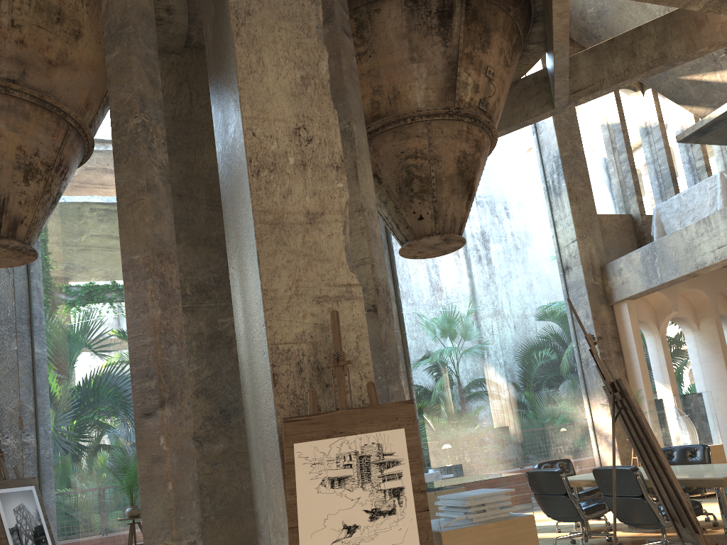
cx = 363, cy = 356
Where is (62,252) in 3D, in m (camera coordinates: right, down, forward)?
(-20.53, -7.08, 42.49)

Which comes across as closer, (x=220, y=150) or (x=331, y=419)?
(x=331, y=419)

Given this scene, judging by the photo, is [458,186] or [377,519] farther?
[458,186]

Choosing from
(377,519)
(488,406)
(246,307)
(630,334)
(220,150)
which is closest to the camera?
(377,519)

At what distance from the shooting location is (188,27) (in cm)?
726

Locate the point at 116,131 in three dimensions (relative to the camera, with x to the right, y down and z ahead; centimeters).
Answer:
(-204, -186, 514)

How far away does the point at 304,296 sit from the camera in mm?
3715

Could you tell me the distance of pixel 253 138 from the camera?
150 inches

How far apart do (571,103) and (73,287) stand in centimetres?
3786

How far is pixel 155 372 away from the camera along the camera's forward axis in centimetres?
475

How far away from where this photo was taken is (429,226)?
7249 millimetres

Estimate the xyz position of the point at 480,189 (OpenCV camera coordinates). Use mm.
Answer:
(9808, -14032, 52399)

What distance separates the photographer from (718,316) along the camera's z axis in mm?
11495

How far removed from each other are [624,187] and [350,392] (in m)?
10.6

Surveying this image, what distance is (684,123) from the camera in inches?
505

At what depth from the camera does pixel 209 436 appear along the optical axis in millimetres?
7117

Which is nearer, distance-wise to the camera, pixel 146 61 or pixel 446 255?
pixel 146 61

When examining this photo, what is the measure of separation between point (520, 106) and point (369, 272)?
508 centimetres

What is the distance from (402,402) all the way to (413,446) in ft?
0.77

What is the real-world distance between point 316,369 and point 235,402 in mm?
3770

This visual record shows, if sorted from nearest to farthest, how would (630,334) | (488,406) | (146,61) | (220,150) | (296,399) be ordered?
1. (296,399)
2. (220,150)
3. (146,61)
4. (630,334)
5. (488,406)

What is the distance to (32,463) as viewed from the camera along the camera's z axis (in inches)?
315

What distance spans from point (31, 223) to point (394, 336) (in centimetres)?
363
